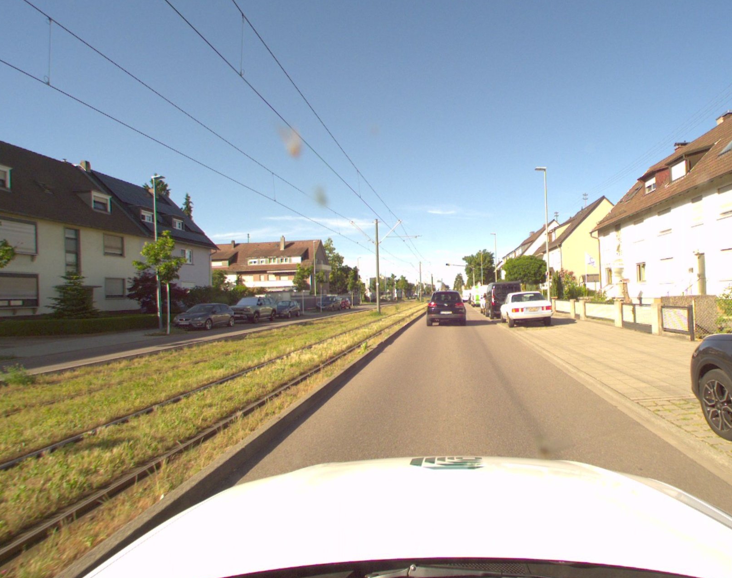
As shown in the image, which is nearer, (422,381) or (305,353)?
(422,381)

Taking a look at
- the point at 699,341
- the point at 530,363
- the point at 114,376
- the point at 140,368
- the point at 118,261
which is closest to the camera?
the point at 699,341

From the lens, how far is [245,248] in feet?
277

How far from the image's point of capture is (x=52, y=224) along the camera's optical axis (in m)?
29.1

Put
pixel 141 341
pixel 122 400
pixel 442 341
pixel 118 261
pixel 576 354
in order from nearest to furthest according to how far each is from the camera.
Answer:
pixel 122 400 → pixel 576 354 → pixel 442 341 → pixel 141 341 → pixel 118 261

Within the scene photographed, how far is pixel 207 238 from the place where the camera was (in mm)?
46080

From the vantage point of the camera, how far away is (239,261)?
269 ft

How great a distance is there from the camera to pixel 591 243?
1661 inches

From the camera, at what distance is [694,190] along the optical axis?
61.4ft

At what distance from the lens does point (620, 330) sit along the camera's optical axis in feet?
42.8

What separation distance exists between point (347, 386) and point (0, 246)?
1345cm

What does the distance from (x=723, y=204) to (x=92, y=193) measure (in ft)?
122

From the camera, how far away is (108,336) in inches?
903

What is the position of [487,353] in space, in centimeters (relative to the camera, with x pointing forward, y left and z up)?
(1045, -304, -156)

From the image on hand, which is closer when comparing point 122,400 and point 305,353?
point 122,400

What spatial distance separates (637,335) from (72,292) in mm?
26898

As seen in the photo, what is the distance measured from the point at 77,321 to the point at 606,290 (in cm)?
2977

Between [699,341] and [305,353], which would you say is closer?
[699,341]

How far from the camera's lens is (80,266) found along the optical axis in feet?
102

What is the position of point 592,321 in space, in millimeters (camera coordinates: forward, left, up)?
(16759, -9396, -1346)

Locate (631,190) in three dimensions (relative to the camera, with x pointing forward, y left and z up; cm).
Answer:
(3129, -2083, 764)

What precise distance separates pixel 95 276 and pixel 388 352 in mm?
27284

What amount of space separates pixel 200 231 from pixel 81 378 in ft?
124
